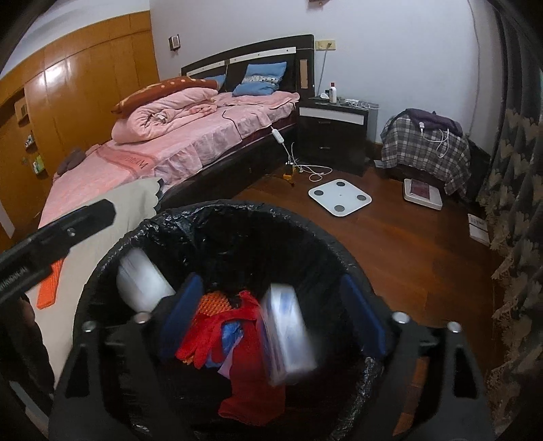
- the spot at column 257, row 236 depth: 29 cm
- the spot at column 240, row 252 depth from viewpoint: 31 cm
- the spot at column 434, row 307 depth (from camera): 57 cm
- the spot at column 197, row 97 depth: 114 cm
